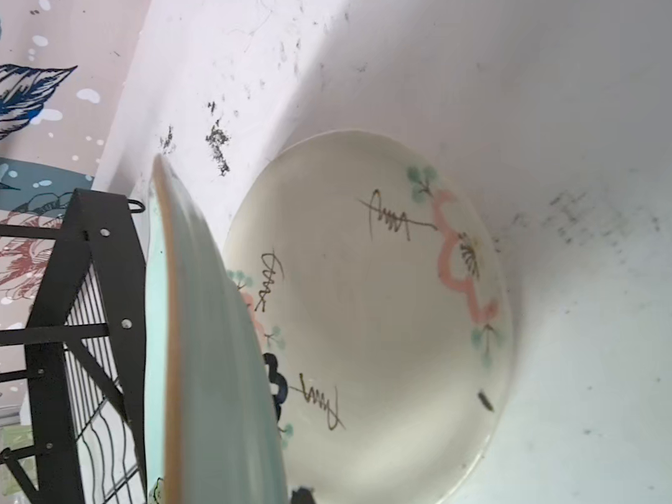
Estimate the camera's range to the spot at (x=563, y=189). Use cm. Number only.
18.8
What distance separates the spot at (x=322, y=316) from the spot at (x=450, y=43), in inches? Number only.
5.9
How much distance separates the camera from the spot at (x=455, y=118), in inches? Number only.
8.6
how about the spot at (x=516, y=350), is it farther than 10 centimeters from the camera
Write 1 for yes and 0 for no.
1
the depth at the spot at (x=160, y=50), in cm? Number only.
41.7
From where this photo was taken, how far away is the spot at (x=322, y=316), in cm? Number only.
25.5
